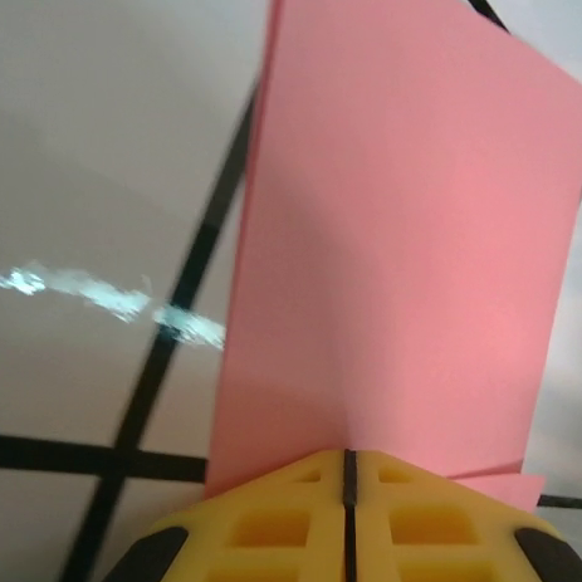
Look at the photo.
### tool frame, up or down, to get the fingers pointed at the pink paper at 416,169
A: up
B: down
A

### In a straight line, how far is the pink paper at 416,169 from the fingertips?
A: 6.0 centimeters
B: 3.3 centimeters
A

